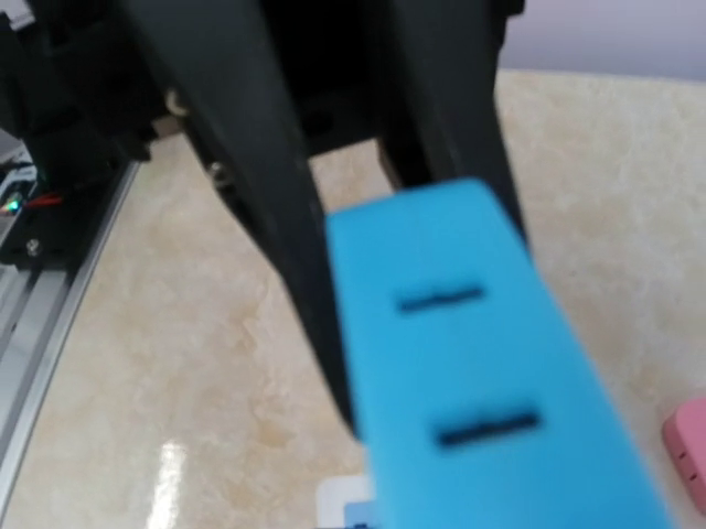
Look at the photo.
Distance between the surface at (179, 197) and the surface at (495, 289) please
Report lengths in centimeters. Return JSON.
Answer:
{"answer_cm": 41.0}
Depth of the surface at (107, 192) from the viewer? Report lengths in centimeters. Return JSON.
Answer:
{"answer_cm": 41.6}
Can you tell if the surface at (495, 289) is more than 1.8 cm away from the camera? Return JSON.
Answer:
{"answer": true}
